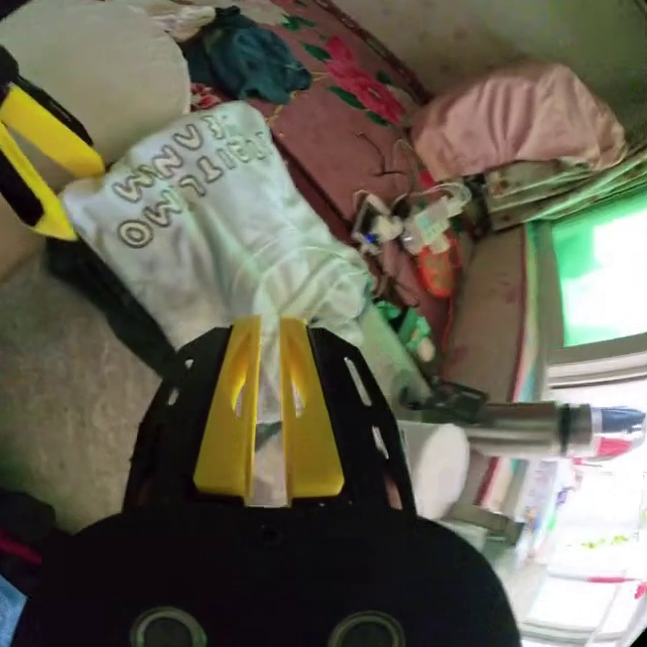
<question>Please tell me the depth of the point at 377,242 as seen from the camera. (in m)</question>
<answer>0.590</answer>
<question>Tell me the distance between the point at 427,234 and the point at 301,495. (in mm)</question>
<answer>634</answer>
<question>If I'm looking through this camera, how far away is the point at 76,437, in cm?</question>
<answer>32.9</answer>
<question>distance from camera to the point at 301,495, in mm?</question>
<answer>59</answer>
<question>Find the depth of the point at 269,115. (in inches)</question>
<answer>19.8</answer>
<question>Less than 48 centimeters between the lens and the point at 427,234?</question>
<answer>no</answer>
